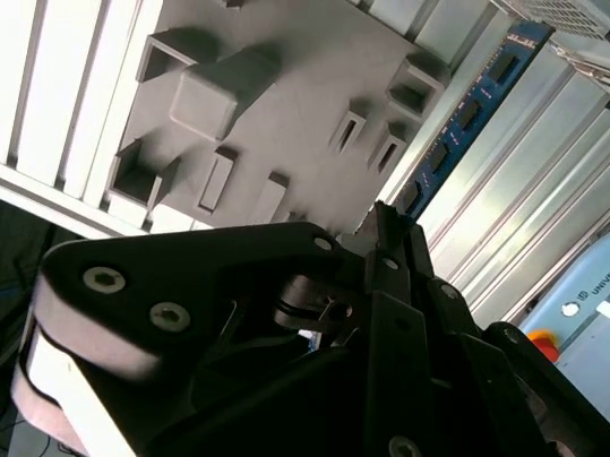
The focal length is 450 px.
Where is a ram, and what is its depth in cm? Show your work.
Pixel: (464, 113)
Edge pixels: (405, 212), (535, 23)
Apparent span = √((535 − 405)² + (212 − 23)²) = 229 px
Actual span ≈ 7.3 cm
Distance = focal length × actual span / apparent span = 450 × 7.3 / 229 = 14.3 cm
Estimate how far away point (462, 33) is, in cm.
32.6
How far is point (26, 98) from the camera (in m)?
0.354
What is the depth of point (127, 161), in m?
0.354
